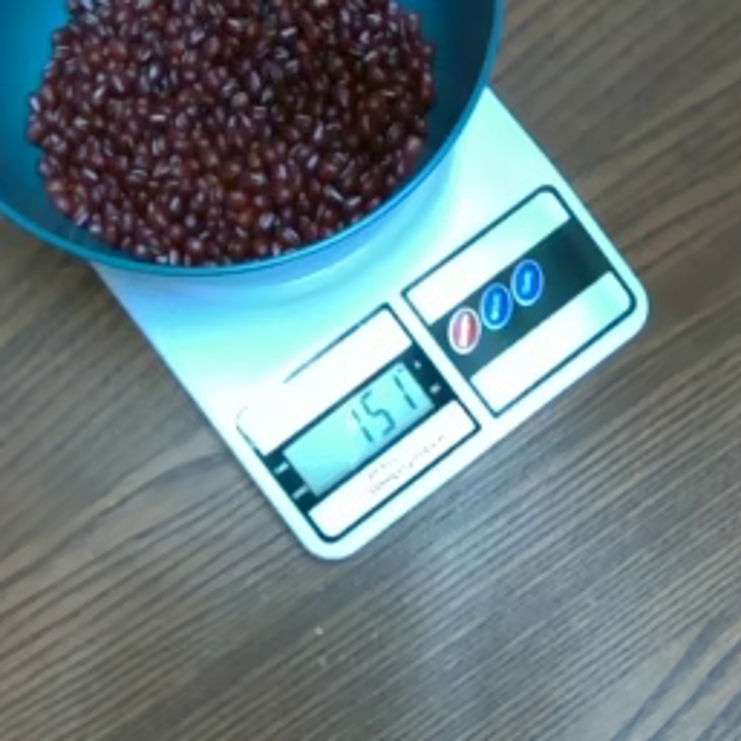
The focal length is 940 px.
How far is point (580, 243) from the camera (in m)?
0.338
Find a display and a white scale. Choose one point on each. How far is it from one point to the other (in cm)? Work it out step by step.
Display: pixel (364, 422), depth: about 33.0 cm
White scale: pixel (364, 364), depth: about 33.0 cm
Gap across the image: about 2.0 cm
Depth gap = 33.0 - 33.0 = 0.0 cm
Total distance = sqrt(gap across the image^2 + depth gap^2) = sqrt(2.0^2 + 0.0^2) = 2.0 cm
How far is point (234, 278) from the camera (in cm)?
26.7
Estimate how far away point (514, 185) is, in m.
0.337
